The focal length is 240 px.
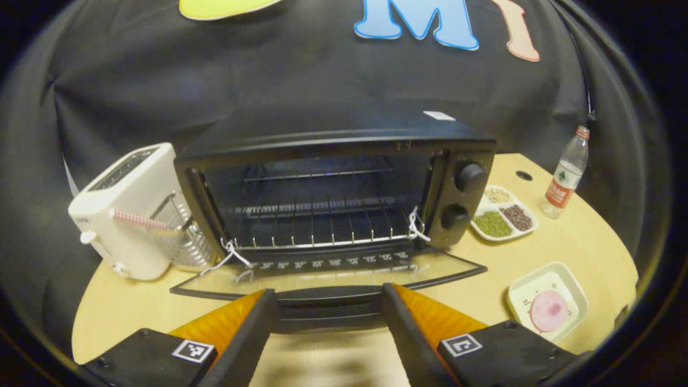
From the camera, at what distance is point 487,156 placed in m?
0.222

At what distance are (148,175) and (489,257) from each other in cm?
55.0

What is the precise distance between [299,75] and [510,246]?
567 mm

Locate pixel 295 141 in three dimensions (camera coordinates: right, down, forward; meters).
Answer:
(-0.041, -0.051, 0.191)

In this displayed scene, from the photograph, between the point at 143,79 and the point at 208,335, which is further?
the point at 143,79

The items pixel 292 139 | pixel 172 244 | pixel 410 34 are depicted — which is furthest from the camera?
pixel 410 34

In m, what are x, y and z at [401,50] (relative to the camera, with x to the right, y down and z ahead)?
(0.144, -0.373, 0.430)

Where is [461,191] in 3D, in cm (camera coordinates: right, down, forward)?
(13.7, -0.2, 24.4)

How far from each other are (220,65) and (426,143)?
47.3cm

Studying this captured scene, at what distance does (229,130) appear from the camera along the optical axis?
0.244 meters

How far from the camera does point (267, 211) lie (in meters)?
0.352

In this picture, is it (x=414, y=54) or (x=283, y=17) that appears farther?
(x=414, y=54)

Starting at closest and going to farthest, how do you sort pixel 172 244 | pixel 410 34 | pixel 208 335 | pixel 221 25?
pixel 208 335
pixel 172 244
pixel 221 25
pixel 410 34

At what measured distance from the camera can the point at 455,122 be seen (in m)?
0.258

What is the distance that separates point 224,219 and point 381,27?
1.765 feet

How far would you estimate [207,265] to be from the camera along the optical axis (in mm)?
298

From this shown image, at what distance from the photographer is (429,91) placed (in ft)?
1.647

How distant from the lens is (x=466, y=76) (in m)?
0.482

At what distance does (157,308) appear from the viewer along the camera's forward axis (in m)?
0.221

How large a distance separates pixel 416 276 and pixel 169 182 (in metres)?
0.426

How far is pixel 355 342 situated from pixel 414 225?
0.186 meters

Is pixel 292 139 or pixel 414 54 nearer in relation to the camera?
pixel 292 139

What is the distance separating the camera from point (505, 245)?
1.054 ft
